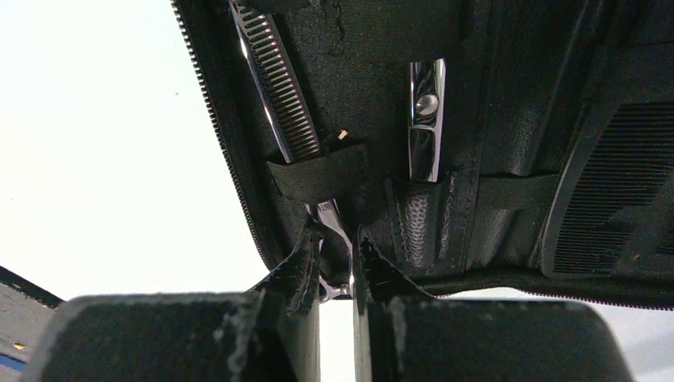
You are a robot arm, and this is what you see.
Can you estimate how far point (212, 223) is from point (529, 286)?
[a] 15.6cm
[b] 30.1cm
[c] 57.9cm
[a] 15.6cm
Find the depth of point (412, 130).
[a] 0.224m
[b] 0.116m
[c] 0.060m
[b] 0.116m
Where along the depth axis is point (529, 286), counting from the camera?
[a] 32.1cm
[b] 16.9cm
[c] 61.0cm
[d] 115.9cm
[b] 16.9cm
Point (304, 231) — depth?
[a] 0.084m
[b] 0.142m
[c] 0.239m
[b] 0.142m
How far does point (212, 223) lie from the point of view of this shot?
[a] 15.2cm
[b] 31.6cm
[a] 15.2cm
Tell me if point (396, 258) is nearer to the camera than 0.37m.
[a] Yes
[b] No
[a] Yes
